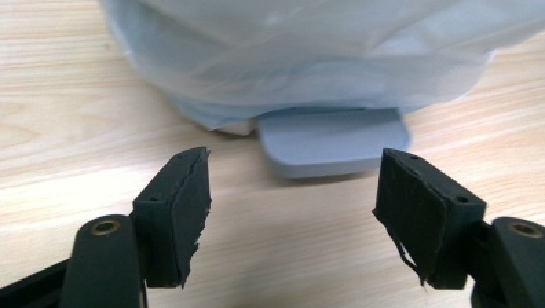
Between pixel column 226, row 80 and pixel column 282, row 217, which is further from where the shot was taken?

Pixel column 282, row 217.

Please verify whether the lens is less than 0.07 m from pixel column 33, row 197. Answer yes or no.

No.

Ranking pixel column 17, row 215 and pixel column 463, row 224 by distance from the camera, which comes out farther?

Pixel column 17, row 215.

Work out how far pixel column 147, row 213 is from the camera's viewpoint.

0.068 m.

depth of pixel column 399, row 191

0.089 m.

Estimate the true distance between pixel column 33, row 197 and pixel column 147, row 213.

0.109 m.

